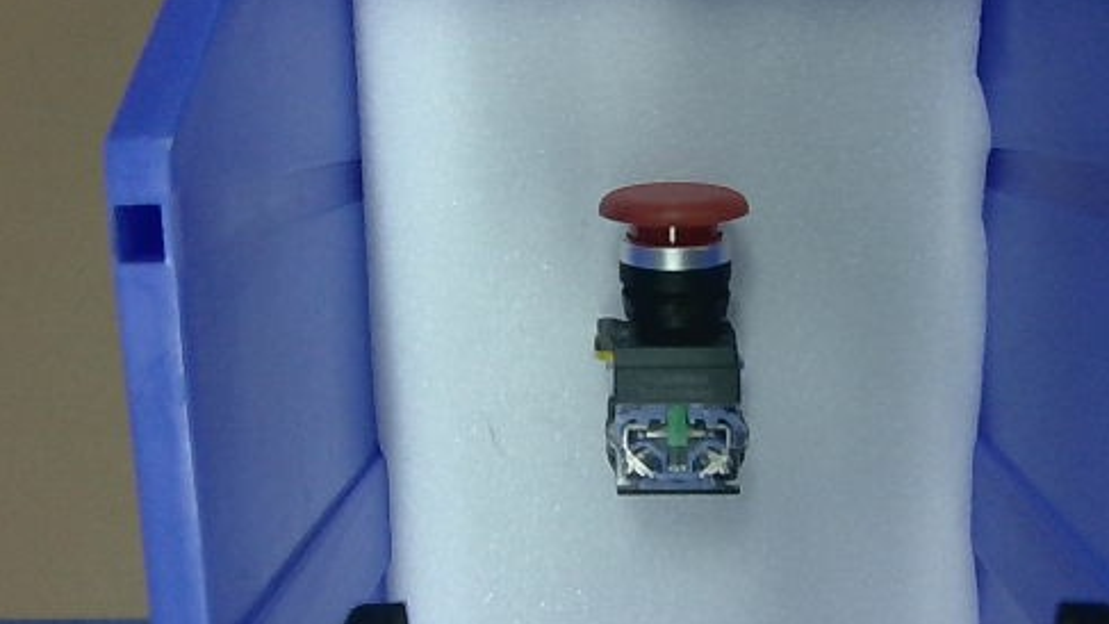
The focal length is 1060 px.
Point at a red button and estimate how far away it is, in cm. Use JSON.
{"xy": [666, 212], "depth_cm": 26.0}
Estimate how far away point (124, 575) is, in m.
0.34
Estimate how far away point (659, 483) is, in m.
0.28
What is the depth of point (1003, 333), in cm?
28.4
